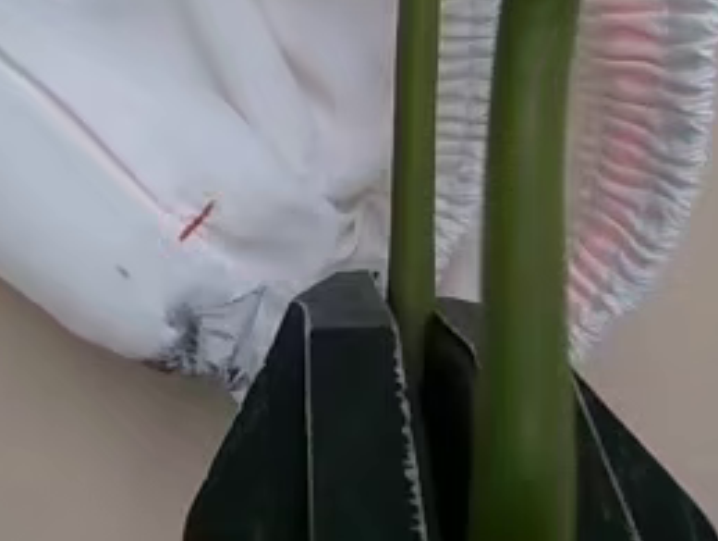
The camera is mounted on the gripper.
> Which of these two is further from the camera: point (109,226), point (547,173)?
point (109,226)
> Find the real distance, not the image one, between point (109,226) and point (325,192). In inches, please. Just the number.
1.4
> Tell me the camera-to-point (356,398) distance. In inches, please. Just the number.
2.8
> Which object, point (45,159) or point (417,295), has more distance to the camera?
point (45,159)
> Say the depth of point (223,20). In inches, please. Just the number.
7.6
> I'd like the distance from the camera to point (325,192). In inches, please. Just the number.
6.9
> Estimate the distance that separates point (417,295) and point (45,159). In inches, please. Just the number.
4.5
